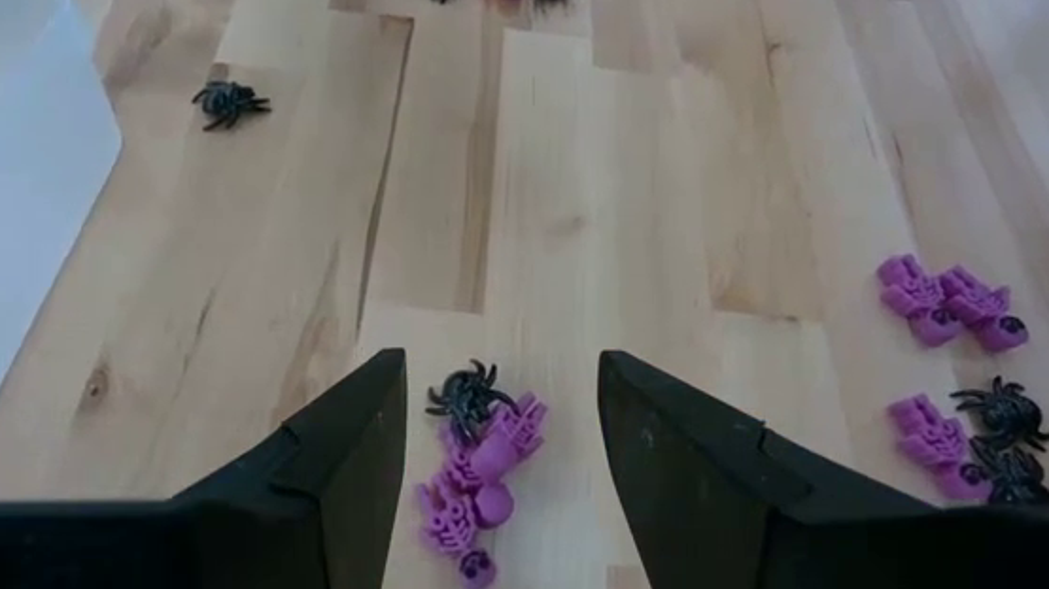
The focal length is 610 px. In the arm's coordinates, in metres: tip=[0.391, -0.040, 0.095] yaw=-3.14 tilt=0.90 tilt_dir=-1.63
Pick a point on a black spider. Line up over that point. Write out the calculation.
Black spider: pixel (227, 100)
Going straight down, the gripper lands at: (462, 485)
Error right in the image ~ -0.100 m
Error up in the image ~ 0.157 m
Image right, in the arm's axes = (cos(yaw), sin(yaw)) = (cos(-3.14), sin(-3.14)) = (-1.000, -0.002)
Image up, in the arm's axes = (-sin(yaw), cos(yaw)) = (0.002, -1.000)
Move = error right * image right + error up * image up = -0.100 * (-1.000, -0.002) + 0.157 * (0.002, -1.000) = (0.100, -0.157) m
Target = tip + move = (0.391, -0.040) + (0.100, -0.157) = (0.491, -0.197) m
Distance to move = sqrt(0.100**2 + (-0.157)**2) = 0.186 m
Lined up already (within 0.02 m)? 0.186 >= 0.02, so no
